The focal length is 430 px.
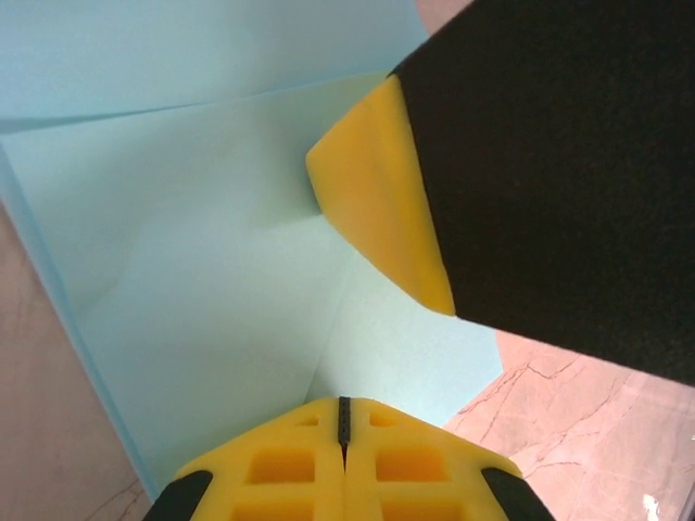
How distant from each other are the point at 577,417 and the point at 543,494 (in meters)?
0.03

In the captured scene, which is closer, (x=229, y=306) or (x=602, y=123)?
(x=602, y=123)

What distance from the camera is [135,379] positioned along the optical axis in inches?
2.83

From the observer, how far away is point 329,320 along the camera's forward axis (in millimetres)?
94

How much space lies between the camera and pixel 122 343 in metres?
0.07

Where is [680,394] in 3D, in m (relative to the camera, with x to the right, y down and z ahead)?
(0.175, 0.069, 0.218)

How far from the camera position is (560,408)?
15.1cm

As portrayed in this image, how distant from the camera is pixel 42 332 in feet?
0.21

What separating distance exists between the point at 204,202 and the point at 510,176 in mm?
52

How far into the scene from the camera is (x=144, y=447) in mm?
73

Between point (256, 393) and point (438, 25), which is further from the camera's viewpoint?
point (438, 25)

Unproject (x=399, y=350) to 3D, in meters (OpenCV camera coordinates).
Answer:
(0.014, 0.022, 0.106)

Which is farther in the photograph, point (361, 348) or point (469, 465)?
point (361, 348)

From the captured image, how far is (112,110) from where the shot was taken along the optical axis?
6.8 cm

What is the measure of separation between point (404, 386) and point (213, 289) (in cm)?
5.5

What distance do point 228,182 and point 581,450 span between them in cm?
16.4

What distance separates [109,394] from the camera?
0.07 m

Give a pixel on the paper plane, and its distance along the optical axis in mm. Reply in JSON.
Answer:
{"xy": [217, 270], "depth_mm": 79}
